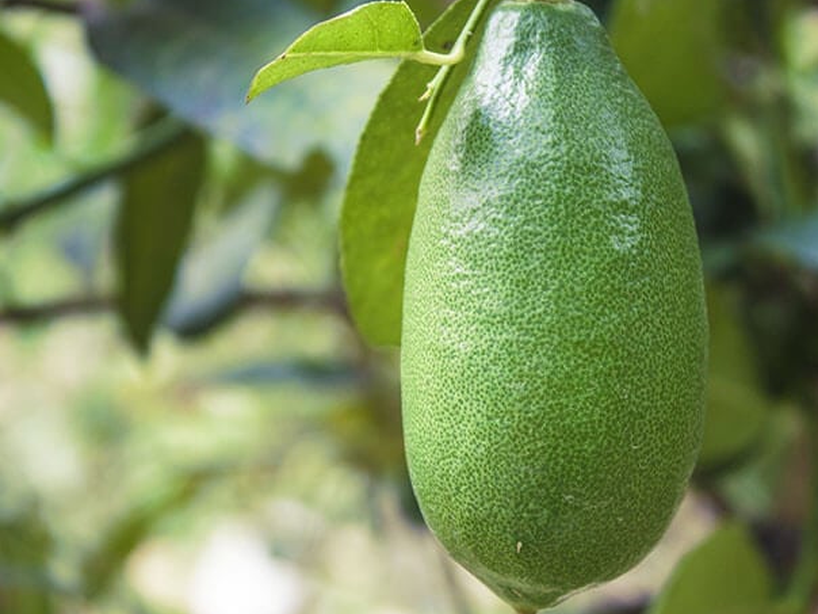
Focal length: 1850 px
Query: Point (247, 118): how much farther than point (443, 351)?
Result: Just about 13.3 centimeters.
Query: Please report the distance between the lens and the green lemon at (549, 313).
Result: Looks like 28.2 centimeters.
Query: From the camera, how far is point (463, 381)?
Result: 28.5 centimeters from the camera.
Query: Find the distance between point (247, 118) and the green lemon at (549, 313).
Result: Roughly 16.1 centimeters in a straight line.
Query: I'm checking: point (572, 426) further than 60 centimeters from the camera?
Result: No
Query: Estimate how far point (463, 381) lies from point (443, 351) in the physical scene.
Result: Just about 0.7 centimeters.
